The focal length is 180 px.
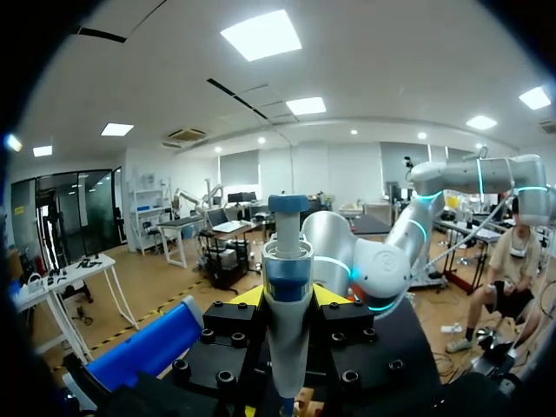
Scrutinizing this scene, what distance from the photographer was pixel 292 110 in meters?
2.843

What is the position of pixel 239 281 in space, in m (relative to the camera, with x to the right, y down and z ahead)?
(-0.642, 0.872, 2.347)

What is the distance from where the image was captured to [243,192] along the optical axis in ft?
19.088

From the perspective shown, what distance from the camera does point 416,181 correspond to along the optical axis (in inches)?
17.88

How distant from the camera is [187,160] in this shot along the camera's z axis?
4953 millimetres

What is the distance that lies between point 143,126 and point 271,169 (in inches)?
153.86

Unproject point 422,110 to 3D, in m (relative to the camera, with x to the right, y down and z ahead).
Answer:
(2.453, -1.918, 2.232)

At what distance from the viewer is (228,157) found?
5.874 meters

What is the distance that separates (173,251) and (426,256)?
4.465 meters

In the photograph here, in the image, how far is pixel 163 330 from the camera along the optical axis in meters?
0.190

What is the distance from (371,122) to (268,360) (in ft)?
13.080

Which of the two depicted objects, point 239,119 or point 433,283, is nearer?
point 433,283

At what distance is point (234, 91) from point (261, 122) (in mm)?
1489

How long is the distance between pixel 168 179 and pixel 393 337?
528.7 centimetres

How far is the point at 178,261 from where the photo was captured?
2999 mm

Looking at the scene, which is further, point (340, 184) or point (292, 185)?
point (292, 185)

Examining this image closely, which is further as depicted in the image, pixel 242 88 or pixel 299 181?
pixel 299 181

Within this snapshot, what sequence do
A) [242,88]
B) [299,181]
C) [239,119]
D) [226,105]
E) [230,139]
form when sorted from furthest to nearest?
[299,181]
[230,139]
[239,119]
[226,105]
[242,88]

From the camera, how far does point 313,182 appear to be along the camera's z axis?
518.9 centimetres

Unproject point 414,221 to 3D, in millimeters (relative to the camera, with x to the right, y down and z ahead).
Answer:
(327, 11, 390)

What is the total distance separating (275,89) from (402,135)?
137.18 inches

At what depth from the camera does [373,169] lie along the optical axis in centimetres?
471.0

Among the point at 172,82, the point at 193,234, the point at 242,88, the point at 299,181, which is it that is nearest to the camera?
the point at 172,82
